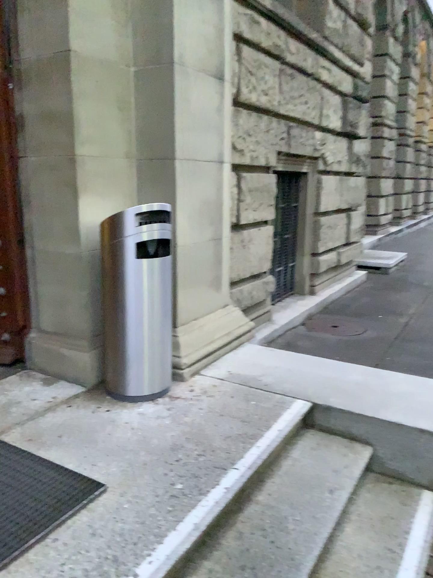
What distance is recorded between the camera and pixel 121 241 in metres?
2.39

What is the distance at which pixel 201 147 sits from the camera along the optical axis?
2.95 m

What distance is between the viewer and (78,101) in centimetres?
248

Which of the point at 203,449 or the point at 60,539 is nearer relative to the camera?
the point at 60,539

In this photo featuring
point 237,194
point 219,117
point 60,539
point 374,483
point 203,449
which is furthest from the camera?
point 237,194

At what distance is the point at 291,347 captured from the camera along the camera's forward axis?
15.1 ft

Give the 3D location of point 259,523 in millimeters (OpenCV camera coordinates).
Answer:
(173, 949, 1890)

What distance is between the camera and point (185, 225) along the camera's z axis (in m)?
2.88

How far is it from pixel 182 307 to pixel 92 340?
22.4 inches

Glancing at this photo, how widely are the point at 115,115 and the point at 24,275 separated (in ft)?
3.66

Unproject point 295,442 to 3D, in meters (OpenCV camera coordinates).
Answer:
(0.41, 0.82, 2.46)

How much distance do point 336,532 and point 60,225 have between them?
2066 millimetres

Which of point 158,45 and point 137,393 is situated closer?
point 137,393

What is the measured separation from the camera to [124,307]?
2.45 meters

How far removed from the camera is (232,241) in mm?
4102

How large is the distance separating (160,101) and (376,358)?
9.68 ft

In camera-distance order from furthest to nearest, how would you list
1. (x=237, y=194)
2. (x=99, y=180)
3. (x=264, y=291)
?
(x=264, y=291), (x=237, y=194), (x=99, y=180)

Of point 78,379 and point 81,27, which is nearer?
point 81,27

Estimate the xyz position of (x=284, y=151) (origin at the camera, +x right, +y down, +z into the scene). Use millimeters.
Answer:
(682, -1304, 4766)

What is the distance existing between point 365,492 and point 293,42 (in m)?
4.31

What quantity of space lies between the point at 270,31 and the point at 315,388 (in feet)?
11.0

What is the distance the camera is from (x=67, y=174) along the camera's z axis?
260cm

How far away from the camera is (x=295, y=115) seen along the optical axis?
4941mm
